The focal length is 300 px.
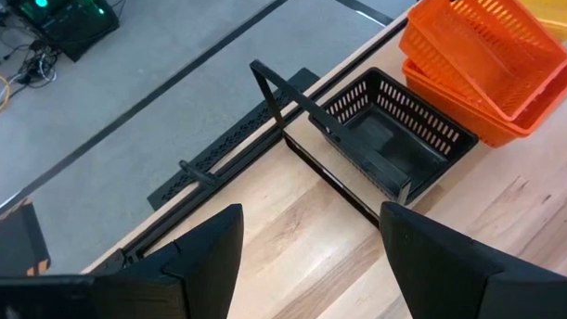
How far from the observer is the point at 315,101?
0.49 m

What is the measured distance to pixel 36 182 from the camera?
173.6 centimetres

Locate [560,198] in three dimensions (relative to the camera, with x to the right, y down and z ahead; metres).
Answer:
(0.334, 0.048, 0.357)

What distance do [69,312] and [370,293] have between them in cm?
37.1

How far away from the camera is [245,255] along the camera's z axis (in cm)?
40.9

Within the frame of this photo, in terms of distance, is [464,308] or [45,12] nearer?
[464,308]

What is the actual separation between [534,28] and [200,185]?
453 mm

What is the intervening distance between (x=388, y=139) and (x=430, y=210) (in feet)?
0.35

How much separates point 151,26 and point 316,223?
2.33 m

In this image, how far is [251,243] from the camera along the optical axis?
1.360ft

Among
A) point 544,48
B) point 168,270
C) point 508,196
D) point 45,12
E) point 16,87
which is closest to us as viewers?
point 168,270

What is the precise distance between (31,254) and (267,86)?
1805 mm

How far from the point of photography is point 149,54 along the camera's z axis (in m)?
2.06

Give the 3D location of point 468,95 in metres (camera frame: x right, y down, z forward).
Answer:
(0.195, -0.068, 0.317)

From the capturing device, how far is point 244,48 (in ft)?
6.18

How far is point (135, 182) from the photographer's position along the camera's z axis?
1578 mm

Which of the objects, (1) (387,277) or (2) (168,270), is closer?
(2) (168,270)

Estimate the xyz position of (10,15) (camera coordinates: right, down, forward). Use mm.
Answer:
(-2327, -1230, 2560)

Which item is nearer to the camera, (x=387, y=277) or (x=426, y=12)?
(x=426, y=12)

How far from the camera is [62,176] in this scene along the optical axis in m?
1.71

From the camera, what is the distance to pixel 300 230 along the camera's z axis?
40.8 cm

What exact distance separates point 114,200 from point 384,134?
60.86 inches

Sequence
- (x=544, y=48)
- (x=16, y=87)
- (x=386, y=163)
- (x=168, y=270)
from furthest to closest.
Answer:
(x=16, y=87), (x=544, y=48), (x=386, y=163), (x=168, y=270)
